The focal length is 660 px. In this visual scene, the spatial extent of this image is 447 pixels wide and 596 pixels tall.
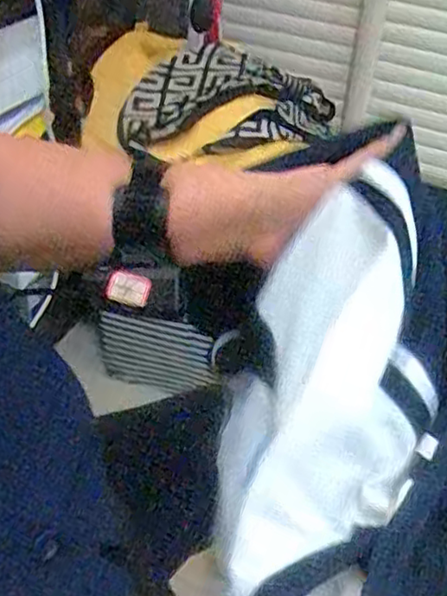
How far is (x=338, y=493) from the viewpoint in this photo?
14.62 inches

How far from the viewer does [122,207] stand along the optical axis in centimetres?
43.9

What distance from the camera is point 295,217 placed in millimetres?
423

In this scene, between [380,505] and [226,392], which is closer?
[380,505]

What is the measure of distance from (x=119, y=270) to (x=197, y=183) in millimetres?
78

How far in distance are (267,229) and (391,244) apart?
8.5 centimetres

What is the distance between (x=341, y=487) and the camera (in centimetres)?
37.1

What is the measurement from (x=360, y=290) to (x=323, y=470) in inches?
4.29

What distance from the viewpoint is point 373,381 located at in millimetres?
387

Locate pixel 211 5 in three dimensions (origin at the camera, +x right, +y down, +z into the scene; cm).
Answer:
(-2.3, -55.3, 125.2)

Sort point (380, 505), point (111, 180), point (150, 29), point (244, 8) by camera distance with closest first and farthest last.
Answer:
point (380, 505), point (111, 180), point (150, 29), point (244, 8)

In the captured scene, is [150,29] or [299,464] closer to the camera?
[299,464]

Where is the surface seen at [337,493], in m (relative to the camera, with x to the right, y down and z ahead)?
(0.064, 0.110, 0.371)

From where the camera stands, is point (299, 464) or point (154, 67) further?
point (154, 67)

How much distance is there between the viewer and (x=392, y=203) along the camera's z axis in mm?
387

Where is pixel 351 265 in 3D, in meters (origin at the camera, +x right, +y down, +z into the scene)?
(0.078, -0.020, 0.404)

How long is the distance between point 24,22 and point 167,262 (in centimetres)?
64.6

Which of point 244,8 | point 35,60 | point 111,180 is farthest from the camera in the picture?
point 244,8

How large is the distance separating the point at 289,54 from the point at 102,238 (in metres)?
1.19

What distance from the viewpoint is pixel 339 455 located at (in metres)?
0.38

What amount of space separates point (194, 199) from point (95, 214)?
6.7 cm

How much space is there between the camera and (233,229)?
17.47 inches

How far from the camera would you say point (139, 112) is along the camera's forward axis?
95.1 centimetres
